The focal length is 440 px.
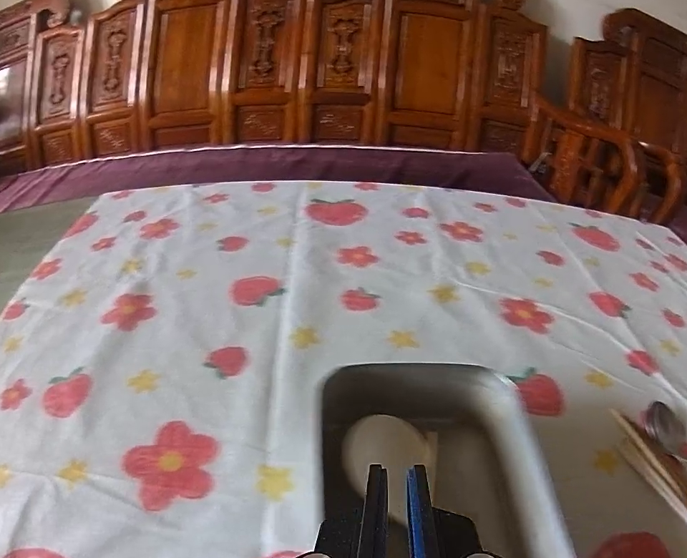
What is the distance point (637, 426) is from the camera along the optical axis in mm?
287

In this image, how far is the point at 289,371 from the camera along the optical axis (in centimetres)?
33.0

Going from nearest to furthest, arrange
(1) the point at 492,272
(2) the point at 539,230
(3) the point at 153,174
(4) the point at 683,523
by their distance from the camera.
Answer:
(4) the point at 683,523 < (1) the point at 492,272 < (2) the point at 539,230 < (3) the point at 153,174

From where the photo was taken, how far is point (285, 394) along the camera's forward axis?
1.022ft

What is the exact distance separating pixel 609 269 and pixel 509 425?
0.375m

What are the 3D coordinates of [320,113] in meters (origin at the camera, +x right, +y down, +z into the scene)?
(-0.076, -0.483, 1.216)

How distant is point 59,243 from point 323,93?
888 mm

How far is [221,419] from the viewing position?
29.0 centimetres

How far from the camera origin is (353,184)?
2.152ft

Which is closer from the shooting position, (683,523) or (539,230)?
(683,523)

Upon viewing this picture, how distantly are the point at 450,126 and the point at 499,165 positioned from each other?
19.6cm

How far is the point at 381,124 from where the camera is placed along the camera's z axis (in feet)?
4.018

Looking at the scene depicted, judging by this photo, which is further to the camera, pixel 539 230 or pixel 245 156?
pixel 245 156

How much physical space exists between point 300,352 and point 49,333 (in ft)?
0.850

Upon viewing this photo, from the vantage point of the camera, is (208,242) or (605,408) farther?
(208,242)

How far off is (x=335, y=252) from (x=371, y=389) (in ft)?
0.786

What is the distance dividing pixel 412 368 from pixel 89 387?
25.7 cm

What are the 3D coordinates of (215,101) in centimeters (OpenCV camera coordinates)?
(-38.3, -53.5, 119.1)

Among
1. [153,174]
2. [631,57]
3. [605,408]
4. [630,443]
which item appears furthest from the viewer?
[631,57]

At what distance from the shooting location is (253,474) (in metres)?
0.254

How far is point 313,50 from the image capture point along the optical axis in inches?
45.31

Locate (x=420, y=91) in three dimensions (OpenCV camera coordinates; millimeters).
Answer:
(204, -555, 1193)

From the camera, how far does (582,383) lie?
1.084ft
